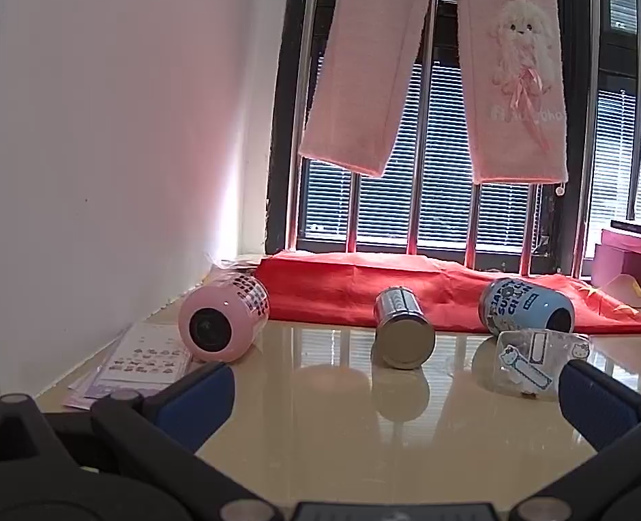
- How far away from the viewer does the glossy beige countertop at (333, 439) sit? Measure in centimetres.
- 38.9 cm
